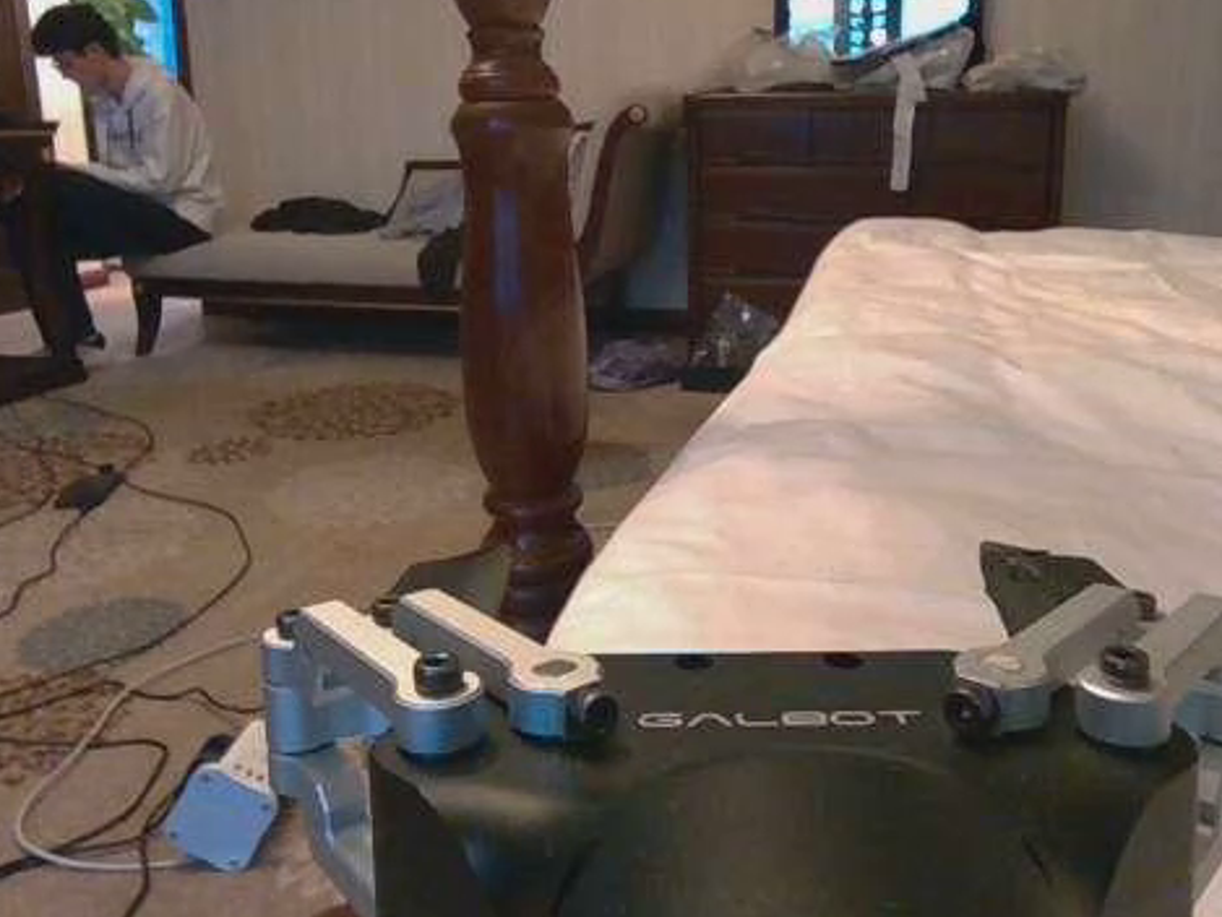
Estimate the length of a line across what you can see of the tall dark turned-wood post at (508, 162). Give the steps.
True size ≈ 7.4 cm
Edge pixels: (465, 165), (567, 160)
Size in the image = √((567 - 465)² + (165 - 160)²) = 102 px
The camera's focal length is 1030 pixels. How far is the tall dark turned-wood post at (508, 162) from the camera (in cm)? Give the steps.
Distance from the camera = focal length · true size / size in the image = 1030 · 7.4 / 102 = 74.7 cm
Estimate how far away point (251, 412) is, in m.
2.873
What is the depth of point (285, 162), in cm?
411.1
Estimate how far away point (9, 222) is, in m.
3.129
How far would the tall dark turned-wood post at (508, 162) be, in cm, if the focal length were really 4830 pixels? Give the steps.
Distance from the camera = focal length · true size / size in the image = 4830 · 7.4 / 102 = 350.4 cm
